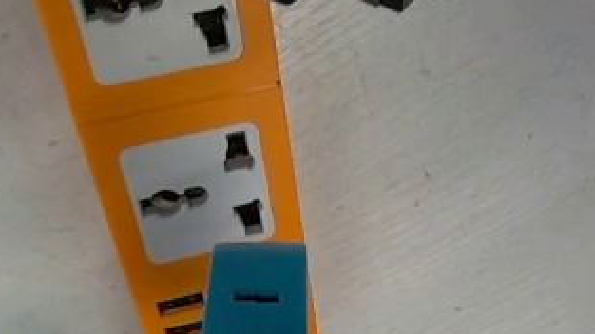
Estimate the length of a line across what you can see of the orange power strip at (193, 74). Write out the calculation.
Real size ≈ 4.9 cm
Edges: (72, 114), (275, 49)
Apparent size = √((275 - 72)² + (114 - 49)²) = 213 px
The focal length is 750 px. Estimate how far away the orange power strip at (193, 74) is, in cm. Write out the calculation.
Distance = focal length · real size / apparent size = 750 · 4.9 / 213 = 17.3 cm
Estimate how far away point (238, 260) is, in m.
0.126
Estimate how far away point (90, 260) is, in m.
0.226
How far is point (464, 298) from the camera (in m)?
0.268
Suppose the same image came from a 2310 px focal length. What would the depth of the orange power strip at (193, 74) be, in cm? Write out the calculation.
Distance = focal length · real size / apparent size = 2310 · 4.9 / 213 = 53.1 cm
